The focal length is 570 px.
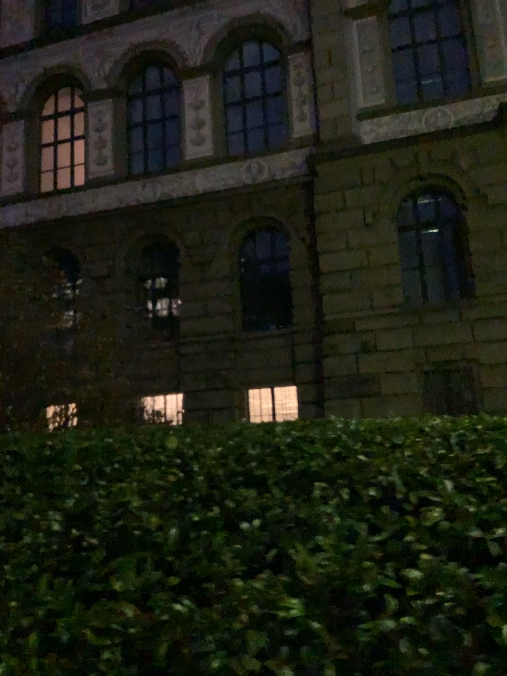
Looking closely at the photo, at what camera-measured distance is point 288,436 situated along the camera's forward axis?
2271 millimetres

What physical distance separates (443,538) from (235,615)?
57 cm

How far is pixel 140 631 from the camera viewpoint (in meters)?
1.38

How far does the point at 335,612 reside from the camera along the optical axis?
1.35m

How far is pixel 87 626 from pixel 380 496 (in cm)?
91

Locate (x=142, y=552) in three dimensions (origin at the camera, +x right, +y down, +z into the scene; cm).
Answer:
(-32, 64, 164)

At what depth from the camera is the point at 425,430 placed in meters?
2.13

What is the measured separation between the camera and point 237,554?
5.10 feet

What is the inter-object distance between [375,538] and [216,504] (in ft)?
1.70

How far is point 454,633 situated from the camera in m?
1.22

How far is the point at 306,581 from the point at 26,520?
3.16ft

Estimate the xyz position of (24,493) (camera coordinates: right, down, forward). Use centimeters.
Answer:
(-81, 58, 200)

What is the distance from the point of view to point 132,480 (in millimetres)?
1908

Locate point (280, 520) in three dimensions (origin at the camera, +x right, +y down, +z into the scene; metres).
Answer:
(0.08, 0.56, 1.67)

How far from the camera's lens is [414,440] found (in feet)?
6.62

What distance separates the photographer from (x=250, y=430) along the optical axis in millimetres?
2438

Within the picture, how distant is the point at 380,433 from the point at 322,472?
1.19ft
